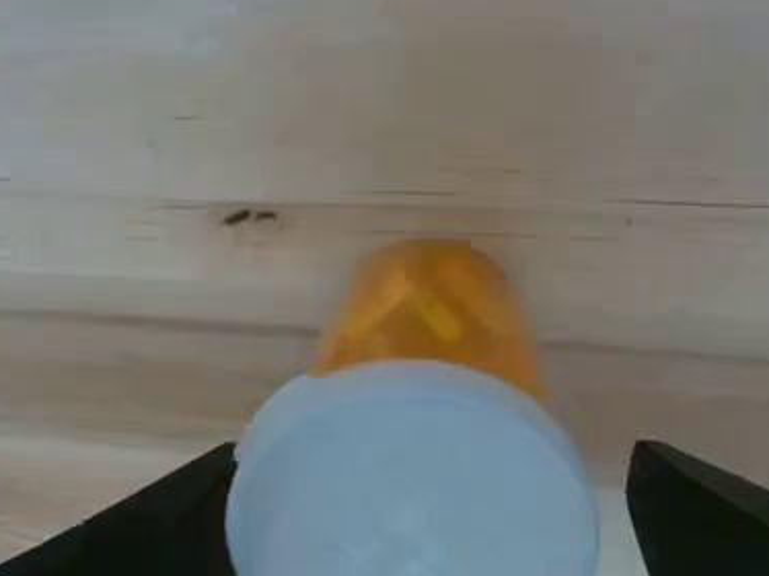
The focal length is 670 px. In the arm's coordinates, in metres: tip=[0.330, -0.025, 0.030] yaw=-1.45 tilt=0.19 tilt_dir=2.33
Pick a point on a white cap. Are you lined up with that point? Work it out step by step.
White cap: pixel (414, 513)
Spot straight below the gripper: (447, 472)
Gap right in the image ≈ -0.002 m
Gap up in the image ≈ 0.015 m, after correcting for the viewing angle (in raw pixels, the point is below the landing spot)
Image right, in the arm's axes = (cos(yaw), sin(yaw)) = (cos(-1.45), sin(-1.45)) = (0.121, -0.993)
Image up, in the arm's axes = (-sin(yaw), cos(yaw)) = (0.993, 0.121)
Move = gap right · image right + gap up · image up = -0.002 · (0.121, -0.993) + 0.015 · (0.993, 0.121) = (0.015, 0.004) m
New position = tip + move = (0.330, -0.025) + (0.015, 0.004) = (0.345, -0.021) m
Length of the move = √(0.015² + 0.004²) = 0.016 m
Lined up (within 0.02 m)? 0.016 < 0.02, so yes
